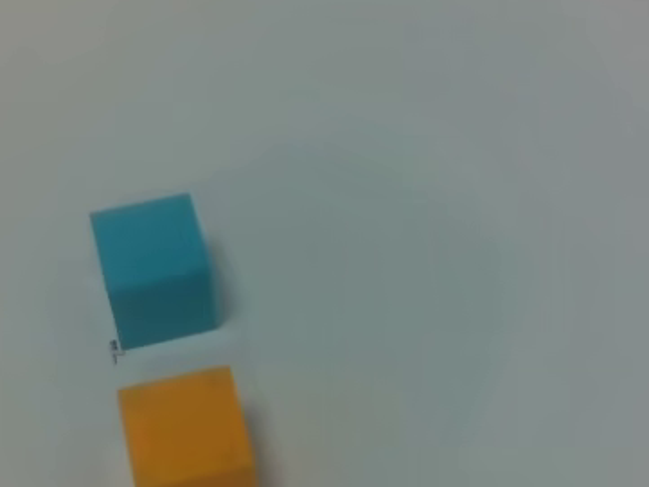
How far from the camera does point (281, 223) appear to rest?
49.4cm

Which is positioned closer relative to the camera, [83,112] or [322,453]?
[322,453]

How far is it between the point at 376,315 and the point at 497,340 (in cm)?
5.1

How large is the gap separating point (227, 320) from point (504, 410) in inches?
4.69

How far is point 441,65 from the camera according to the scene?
0.57m

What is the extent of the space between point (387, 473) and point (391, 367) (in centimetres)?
4.9

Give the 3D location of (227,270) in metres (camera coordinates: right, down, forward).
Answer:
(-0.042, 0.012, 0.475)

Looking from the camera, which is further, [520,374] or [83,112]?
[83,112]

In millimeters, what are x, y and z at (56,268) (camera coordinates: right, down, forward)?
(-116, 11, 471)

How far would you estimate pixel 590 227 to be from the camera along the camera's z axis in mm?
498

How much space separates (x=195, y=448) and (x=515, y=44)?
1.027ft

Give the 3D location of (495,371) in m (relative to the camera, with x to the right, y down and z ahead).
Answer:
(0.069, 0.052, 0.443)

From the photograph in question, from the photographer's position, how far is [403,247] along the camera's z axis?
0.49 m

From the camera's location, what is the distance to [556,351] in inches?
17.74

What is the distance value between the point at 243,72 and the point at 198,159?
66mm

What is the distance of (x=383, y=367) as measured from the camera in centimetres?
44.2

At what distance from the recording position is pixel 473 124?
1.776ft

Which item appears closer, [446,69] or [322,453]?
[322,453]

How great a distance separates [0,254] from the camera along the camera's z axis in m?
0.48

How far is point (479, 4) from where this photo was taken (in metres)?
0.60

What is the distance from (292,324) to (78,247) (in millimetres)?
103
